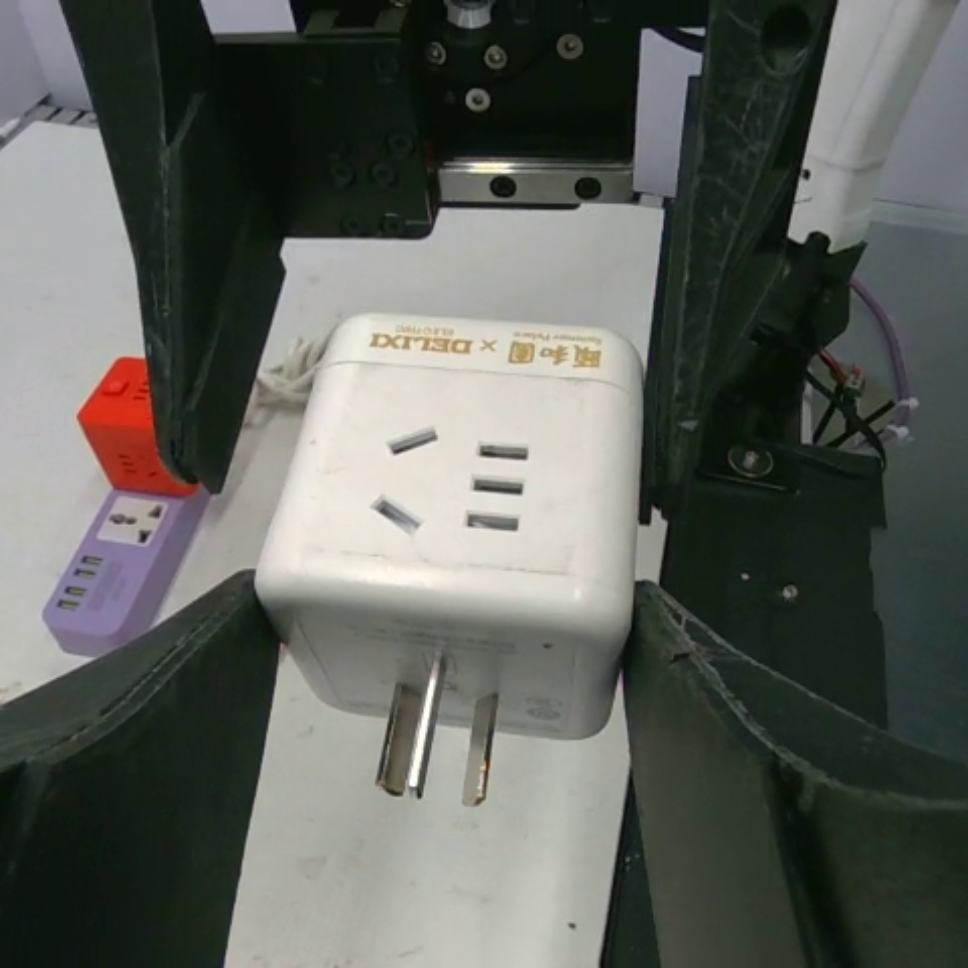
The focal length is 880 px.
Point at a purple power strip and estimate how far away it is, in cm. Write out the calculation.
Position in the image: (101, 610)
Opposite edges: (79, 654), (158, 497)
Size in the image = sqrt((158 - 79)^2 + (654 - 497)^2) = 176 px
Actual size ≈ 10.4 cm
Depth = focal length * actual size / size in the image = 880 * 10.4 / 176 = 52.0 cm
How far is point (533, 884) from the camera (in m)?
0.429
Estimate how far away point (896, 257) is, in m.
0.764
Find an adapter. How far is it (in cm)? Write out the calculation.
Position in the image: (444, 565)
Opposite edges: (265, 547), (631, 573)
Size in the image = sqrt((631 - 265)^2 + (573 - 547)^2) = 367 px
Actual size ≈ 5.3 cm
Depth = focal length * actual size / size in the image = 880 * 5.3 / 367 = 12.7 cm
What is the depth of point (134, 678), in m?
0.095
